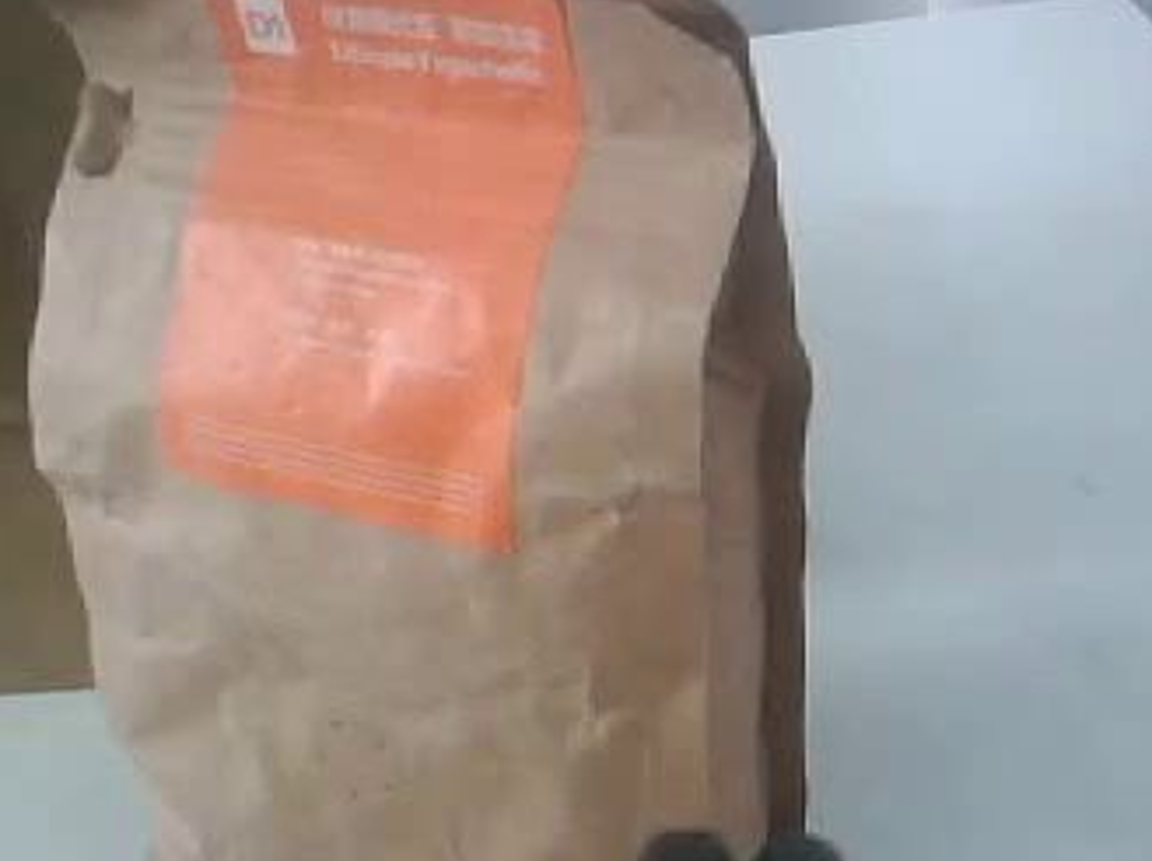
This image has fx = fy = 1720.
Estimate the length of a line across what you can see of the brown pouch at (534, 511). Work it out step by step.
True size ≈ 13.3 cm
Endpoints: (67, 508), (802, 514)
Size in pixels = √((802 - 67)² + (514 - 508)²) = 735 px
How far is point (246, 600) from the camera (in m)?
0.300
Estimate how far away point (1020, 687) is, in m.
0.385
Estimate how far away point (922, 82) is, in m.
0.672
